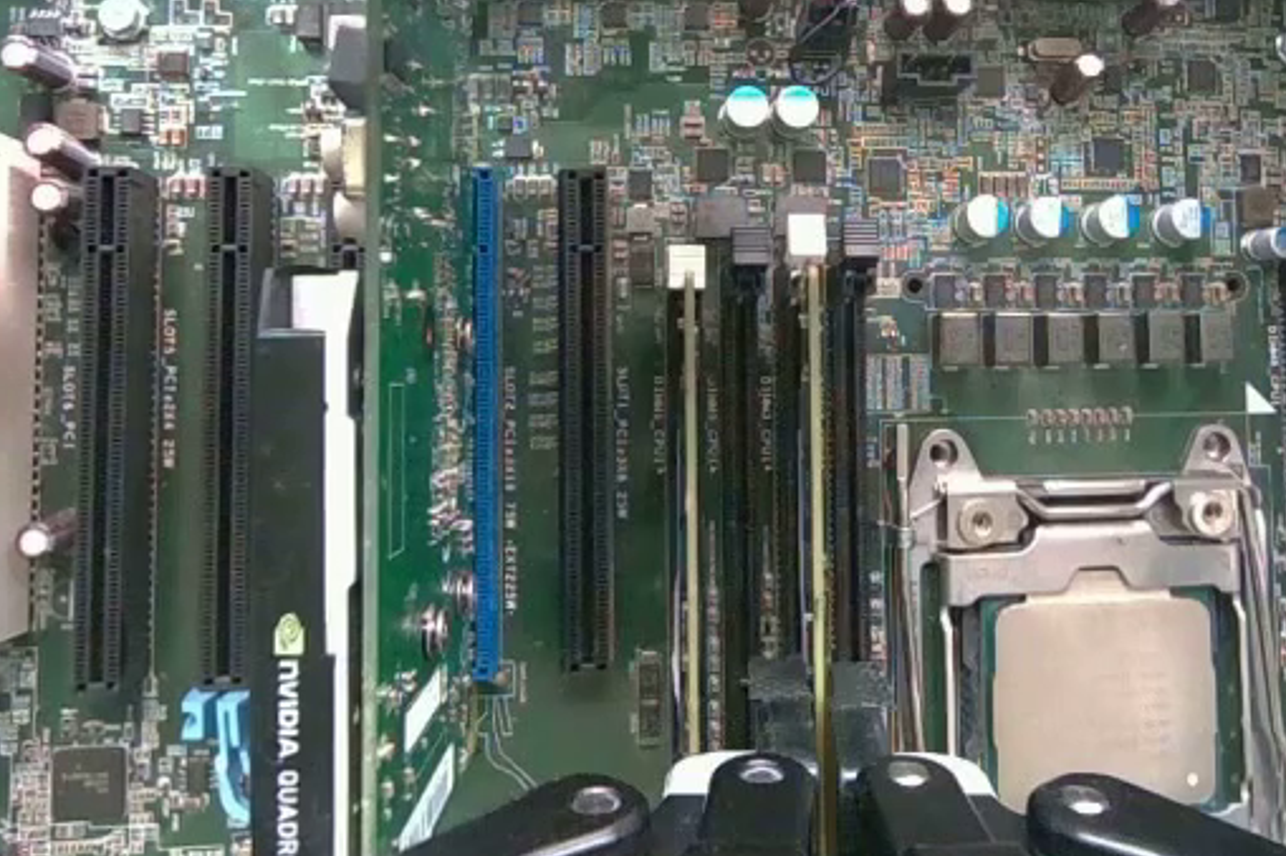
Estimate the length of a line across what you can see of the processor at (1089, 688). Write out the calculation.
Physical size ≈ 4.3 cm
Edge pixels: (993, 693), (1213, 683)
Size in the image = √((1213 - 993)² + (693 - 683)²) = 220 px
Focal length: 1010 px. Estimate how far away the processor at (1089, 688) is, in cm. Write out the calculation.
Distance = focal length · physical size / size in the image = 1010 · 4.3 / 220 = 19.7 cm
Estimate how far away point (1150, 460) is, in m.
0.20
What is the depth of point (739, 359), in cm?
18.7
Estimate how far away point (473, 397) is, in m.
0.17
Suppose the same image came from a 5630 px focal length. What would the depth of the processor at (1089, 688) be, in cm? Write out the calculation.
Distance = focal length · physical size / size in the image = 5630 · 4.3 / 220 = 110.0 cm
